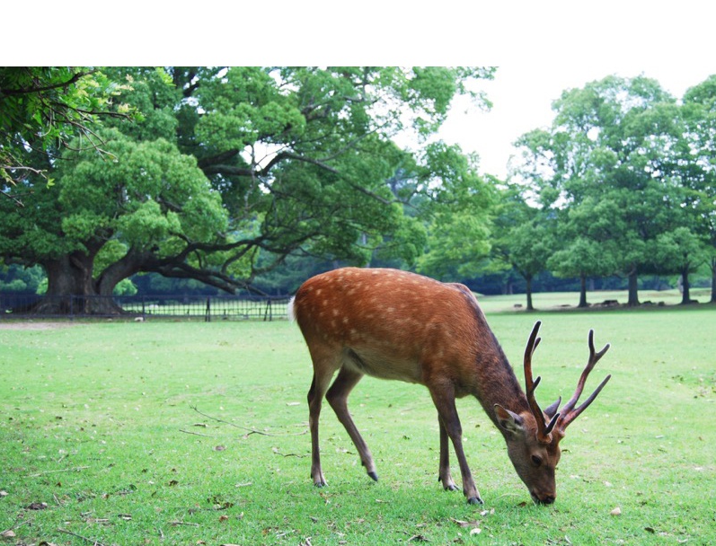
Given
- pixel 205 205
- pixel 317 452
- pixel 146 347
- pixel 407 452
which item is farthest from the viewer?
pixel 205 205

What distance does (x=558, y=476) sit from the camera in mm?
3360

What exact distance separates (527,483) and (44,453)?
2512 mm

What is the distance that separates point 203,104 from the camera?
43.7 ft

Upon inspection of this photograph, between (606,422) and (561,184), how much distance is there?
15.3 m

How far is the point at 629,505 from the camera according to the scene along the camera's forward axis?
2.86 meters

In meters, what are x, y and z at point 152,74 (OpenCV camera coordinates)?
(-3.40, -3.27, 12.16)

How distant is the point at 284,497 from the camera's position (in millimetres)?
3033

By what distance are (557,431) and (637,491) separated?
702mm

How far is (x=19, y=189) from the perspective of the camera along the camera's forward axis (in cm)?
1139

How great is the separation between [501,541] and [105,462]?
6.89ft

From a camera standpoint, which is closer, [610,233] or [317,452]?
[317,452]

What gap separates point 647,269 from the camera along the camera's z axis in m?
17.2

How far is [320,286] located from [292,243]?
12.8m

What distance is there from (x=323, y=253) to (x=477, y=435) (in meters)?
12.2

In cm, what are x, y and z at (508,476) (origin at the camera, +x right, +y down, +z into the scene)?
(69, 93, 337)

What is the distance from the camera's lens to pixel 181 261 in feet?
53.6

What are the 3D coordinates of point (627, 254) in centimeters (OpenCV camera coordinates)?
(604, -41, 1652)

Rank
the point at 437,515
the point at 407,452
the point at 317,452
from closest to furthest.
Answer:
the point at 437,515 < the point at 317,452 < the point at 407,452

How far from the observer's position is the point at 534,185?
19940mm

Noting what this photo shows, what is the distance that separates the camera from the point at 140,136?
1295 centimetres

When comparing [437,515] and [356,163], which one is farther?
[356,163]
